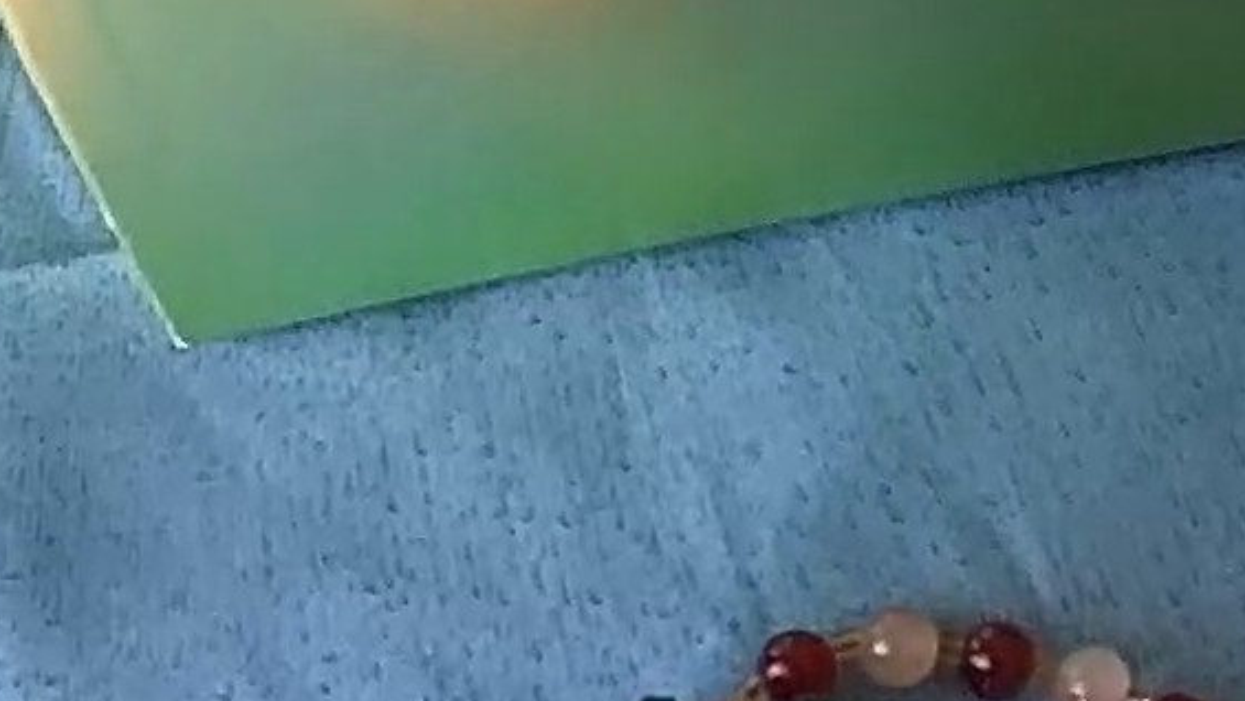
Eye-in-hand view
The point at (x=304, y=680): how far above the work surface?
roughly 0.0 centimeters
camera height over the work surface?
roughly 12.9 centimeters
